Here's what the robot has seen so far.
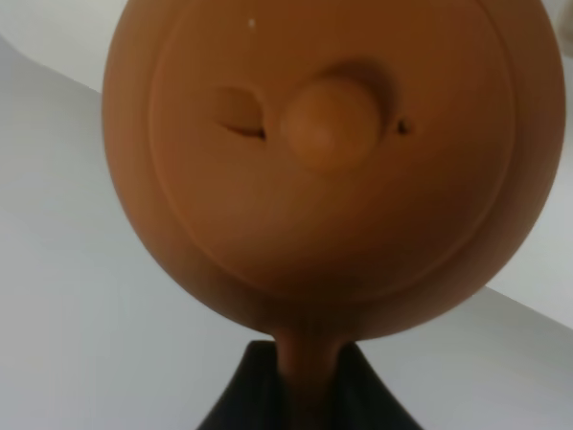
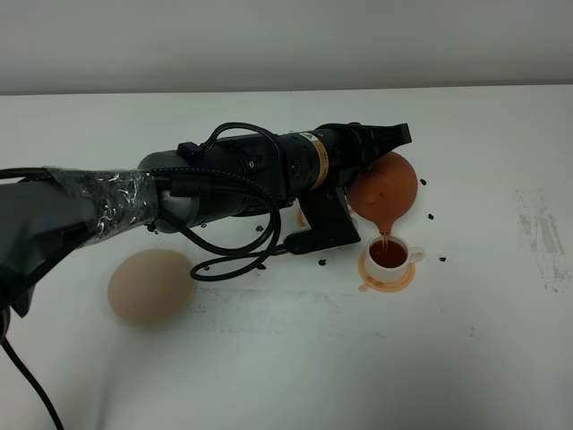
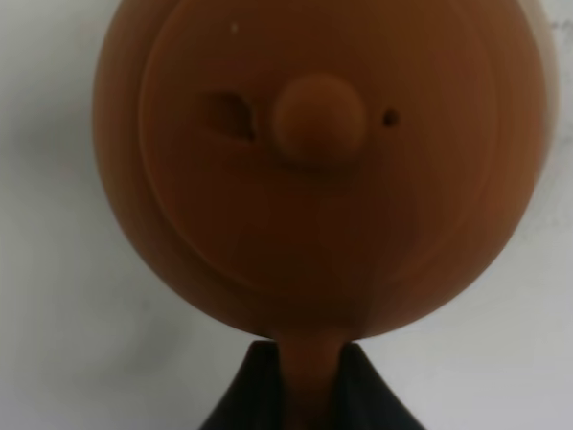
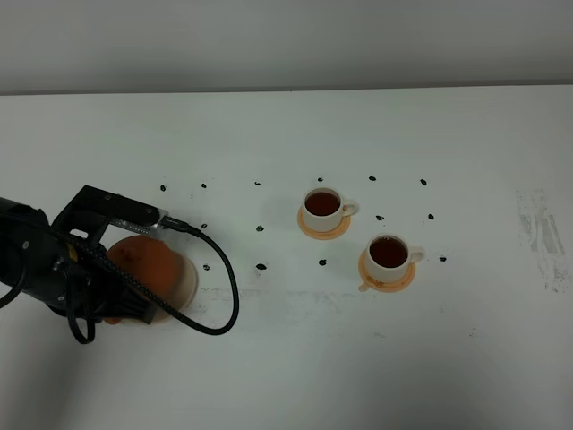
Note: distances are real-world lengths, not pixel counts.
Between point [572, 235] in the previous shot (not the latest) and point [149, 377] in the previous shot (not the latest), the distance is 14.4cm.
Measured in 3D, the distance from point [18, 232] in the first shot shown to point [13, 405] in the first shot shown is 14.8cm.
